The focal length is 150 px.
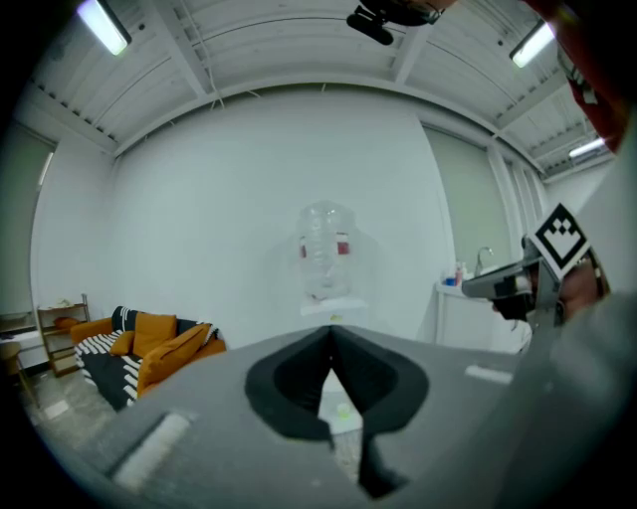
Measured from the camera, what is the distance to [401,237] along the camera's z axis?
101.7 cm

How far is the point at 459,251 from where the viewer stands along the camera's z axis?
106.3 cm

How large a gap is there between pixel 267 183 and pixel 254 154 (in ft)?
1.043

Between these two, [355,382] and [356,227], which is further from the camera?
[356,227]

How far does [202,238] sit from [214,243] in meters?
0.126

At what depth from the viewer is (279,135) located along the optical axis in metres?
1.043

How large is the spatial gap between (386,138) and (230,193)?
54.40 inches

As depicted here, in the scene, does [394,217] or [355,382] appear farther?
[394,217]

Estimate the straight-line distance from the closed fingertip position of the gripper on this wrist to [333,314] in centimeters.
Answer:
56.0

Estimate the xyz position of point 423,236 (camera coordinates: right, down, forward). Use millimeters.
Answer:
(772, -126, 1026)

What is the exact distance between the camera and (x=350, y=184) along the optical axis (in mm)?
1031

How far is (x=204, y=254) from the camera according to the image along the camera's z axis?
3.141ft

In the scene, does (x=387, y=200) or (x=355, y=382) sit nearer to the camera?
(x=355, y=382)

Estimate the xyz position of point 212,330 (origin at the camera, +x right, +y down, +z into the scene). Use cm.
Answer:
(-81.6, 58.0, 89.1)

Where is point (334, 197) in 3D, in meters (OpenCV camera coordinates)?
(0.085, -0.390, 1.020)

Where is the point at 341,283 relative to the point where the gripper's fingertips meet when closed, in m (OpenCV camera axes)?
(0.086, 0.102, 0.617)

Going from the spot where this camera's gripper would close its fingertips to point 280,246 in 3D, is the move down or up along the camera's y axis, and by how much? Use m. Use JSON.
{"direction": "up", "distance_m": 0.097}

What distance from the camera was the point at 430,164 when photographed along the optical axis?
108.2 centimetres

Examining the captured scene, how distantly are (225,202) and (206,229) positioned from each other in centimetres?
25.2

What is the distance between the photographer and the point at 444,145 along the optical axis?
1178 millimetres

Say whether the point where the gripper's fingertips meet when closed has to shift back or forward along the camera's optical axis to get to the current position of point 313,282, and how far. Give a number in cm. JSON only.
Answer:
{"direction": "forward", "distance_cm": 58.8}

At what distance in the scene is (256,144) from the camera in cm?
103.3

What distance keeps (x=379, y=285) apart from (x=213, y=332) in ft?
4.104

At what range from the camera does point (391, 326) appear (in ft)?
3.165

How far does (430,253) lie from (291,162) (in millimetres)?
1275
